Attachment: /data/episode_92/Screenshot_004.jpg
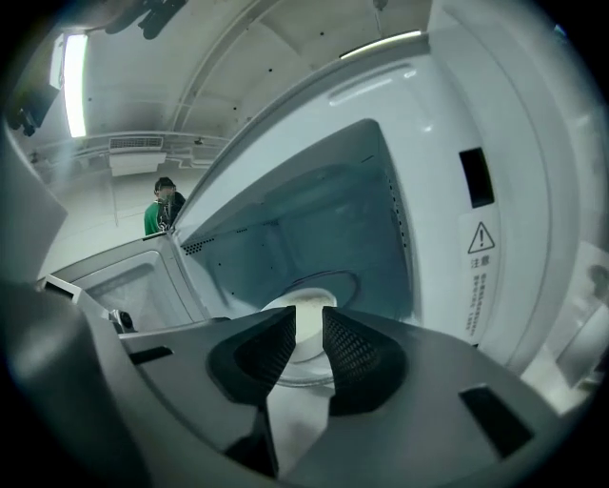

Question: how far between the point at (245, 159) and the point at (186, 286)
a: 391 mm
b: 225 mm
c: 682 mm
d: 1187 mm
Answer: b

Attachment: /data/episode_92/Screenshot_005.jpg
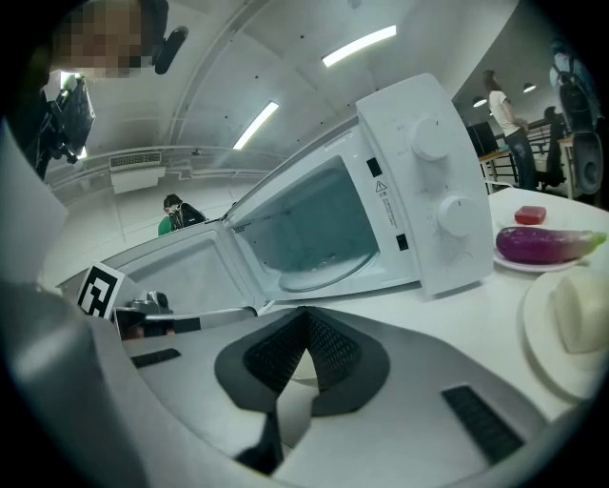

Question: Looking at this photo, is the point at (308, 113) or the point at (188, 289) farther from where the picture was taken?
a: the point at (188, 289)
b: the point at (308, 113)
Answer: b

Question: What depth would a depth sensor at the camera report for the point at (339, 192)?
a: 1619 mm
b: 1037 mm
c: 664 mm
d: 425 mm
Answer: d

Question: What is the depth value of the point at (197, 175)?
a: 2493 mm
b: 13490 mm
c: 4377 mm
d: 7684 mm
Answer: a

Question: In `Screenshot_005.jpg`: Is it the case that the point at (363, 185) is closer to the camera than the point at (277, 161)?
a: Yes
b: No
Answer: a

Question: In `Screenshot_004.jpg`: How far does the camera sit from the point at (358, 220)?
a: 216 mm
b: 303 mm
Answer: b

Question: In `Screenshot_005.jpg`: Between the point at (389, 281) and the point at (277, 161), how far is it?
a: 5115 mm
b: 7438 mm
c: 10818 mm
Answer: a

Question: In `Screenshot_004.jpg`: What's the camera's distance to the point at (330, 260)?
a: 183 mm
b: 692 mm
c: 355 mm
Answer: c

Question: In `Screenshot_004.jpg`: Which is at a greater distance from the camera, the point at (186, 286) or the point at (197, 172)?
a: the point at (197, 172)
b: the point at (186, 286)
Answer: a

